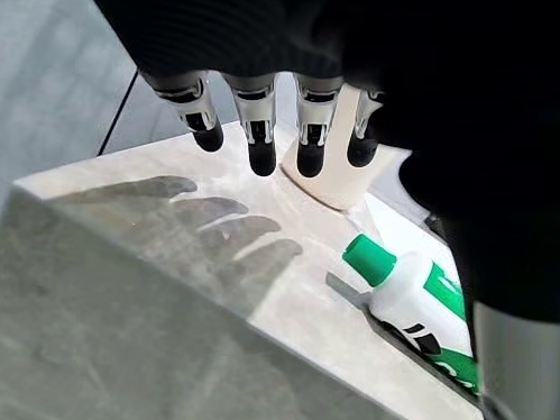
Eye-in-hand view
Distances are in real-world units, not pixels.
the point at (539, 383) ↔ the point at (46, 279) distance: 13 centimeters
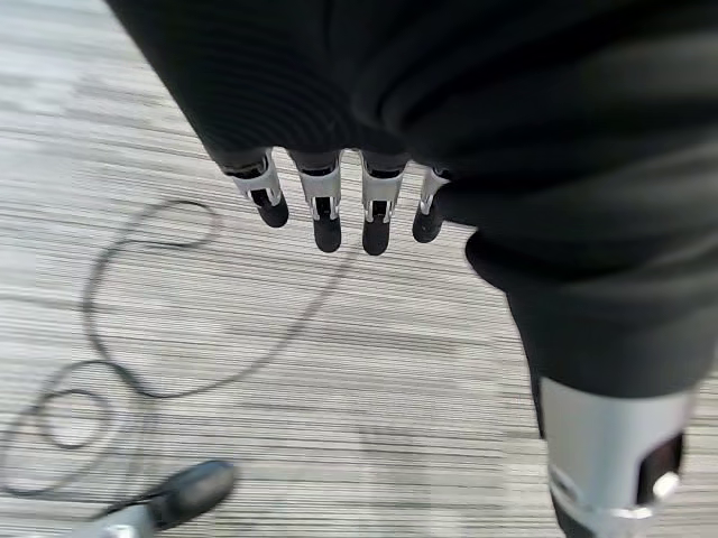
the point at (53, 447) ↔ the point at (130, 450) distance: 11 centimeters
